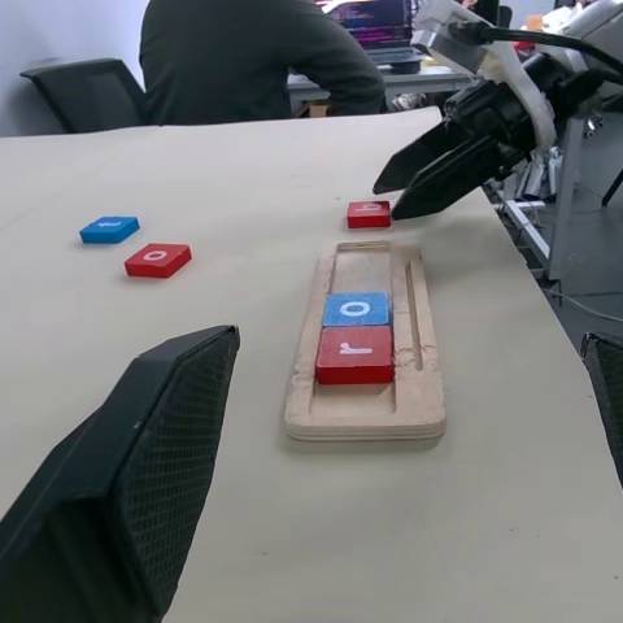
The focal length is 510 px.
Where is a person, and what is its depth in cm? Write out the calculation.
Pixel: (257, 59)
Edges: (139, 62), (373, 62)
Size in pixels = 373 − 139 = 234 px
Physical size ≈ 47.1 cm
Distance from the camera = focal length × physical size ÷ size in pixels = 510 × 47.1 ÷ 234 = 102.7 cm
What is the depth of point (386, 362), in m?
0.202
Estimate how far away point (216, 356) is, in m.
0.090
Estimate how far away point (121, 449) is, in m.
0.061
